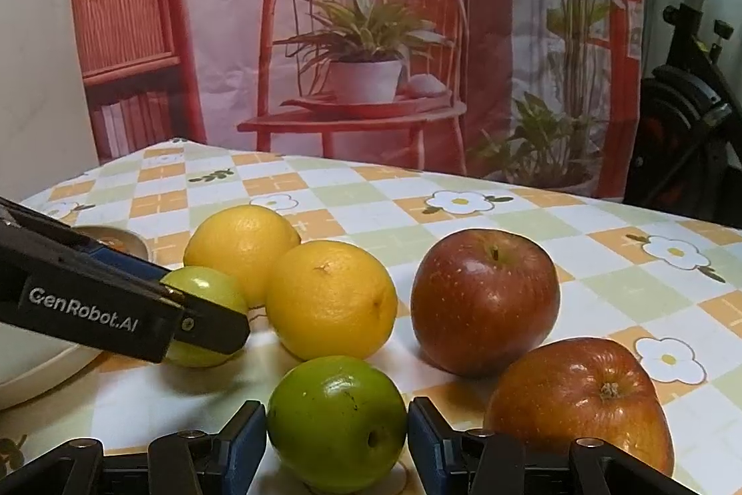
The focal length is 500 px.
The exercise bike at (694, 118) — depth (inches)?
36.1 in
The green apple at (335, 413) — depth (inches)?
5.2 in
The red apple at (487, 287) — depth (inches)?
7.4 in
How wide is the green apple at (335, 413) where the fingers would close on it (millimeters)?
41 mm
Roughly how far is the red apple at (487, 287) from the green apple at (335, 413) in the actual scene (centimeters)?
8.9 cm
